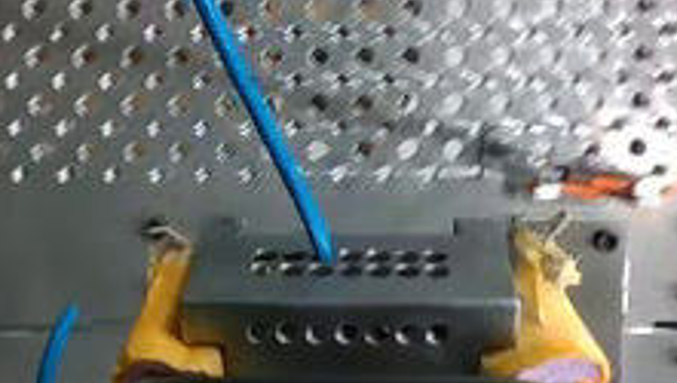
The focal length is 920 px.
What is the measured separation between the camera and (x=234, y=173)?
41.4cm

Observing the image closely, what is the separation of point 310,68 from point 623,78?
0.452ft

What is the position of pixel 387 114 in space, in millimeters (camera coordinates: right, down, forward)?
(22, -34, 411)

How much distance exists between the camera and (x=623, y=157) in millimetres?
413

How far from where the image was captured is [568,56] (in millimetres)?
408

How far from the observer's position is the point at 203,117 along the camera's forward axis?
41.1cm

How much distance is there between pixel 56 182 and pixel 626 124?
25.5 cm

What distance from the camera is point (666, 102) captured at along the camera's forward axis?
0.410 metres

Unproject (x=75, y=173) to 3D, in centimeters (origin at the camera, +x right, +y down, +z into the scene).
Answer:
(-11.8, -0.8, 41.7)

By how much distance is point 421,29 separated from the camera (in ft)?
1.335

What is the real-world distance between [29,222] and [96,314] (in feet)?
0.167

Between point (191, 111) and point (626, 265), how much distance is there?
208 millimetres

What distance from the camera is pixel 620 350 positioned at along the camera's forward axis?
416 mm

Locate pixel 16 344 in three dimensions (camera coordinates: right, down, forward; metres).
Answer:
(-0.147, 0.070, 0.422)

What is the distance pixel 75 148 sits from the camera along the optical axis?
1.356 feet

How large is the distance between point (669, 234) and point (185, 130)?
0.731 feet

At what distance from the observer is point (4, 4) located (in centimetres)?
40.7

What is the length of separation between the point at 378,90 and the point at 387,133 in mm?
19
